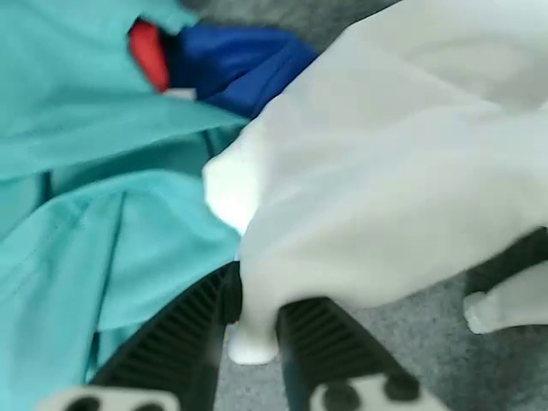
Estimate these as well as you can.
**To grasp the red shirt at (151, 52), what opening width is needed (centimetres)?**
1.4 cm.

**Say which is more distant from the camera: the teal shirt at (86, 214) or the blue shirt at (240, 64).**
The blue shirt.

**What's the length of the vector from the red shirt at (151, 52) to the teal shirt at (86, 214) (centimetres)?**
7.7 cm.

**How much distance separates the camera from the red shirt at (151, 52) (centimetres)?**
17.2 cm.

